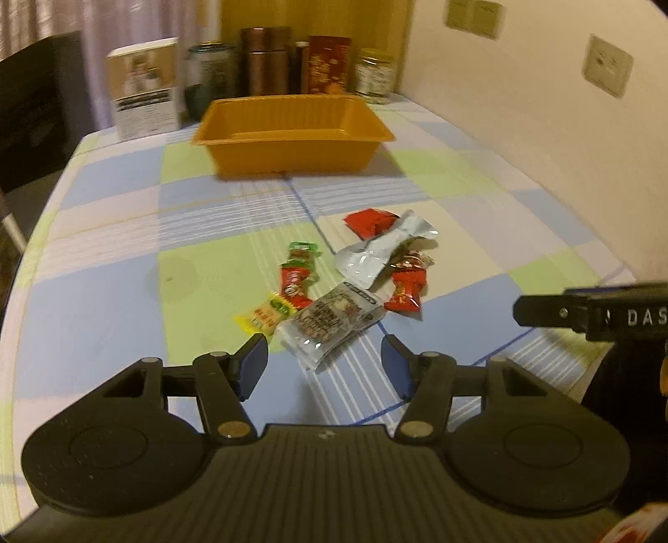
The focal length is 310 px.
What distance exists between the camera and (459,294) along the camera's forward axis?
11.57 inches

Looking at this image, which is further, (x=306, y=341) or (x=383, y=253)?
(x=383, y=253)

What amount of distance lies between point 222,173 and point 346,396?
1.116ft

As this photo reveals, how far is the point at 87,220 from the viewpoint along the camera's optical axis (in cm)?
32.6

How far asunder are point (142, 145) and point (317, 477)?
0.614m

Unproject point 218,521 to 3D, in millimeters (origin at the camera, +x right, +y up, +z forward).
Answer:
(-17, -40, 34)

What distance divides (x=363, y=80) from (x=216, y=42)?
0.366 meters

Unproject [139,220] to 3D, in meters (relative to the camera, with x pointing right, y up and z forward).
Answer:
(-0.230, 0.054, 0.333)

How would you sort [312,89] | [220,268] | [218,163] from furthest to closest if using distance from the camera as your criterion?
[312,89] → [218,163] → [220,268]

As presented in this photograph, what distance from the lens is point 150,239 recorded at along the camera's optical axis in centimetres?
31.3

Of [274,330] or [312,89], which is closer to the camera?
[274,330]

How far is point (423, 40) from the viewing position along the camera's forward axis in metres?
0.651

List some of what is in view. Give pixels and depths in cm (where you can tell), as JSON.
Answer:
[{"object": "flat red packet", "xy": [370, 222], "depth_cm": 33.0}, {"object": "orange plastic tray", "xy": [292, 148], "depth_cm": 39.1}, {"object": "clear crinkled packet", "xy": [330, 324]}, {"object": "long silver foil pouch", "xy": [382, 249], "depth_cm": 29.9}, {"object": "small yellow sachet", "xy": [261, 320], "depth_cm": 24.5}, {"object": "glossy red twist-ended wrapper", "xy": [405, 290], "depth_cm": 27.0}]

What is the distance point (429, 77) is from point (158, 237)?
755mm

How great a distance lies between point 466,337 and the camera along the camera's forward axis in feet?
0.842

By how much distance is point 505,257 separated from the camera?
0.341 m

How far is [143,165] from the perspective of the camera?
1.411 feet

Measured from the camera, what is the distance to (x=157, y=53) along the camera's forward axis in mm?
407
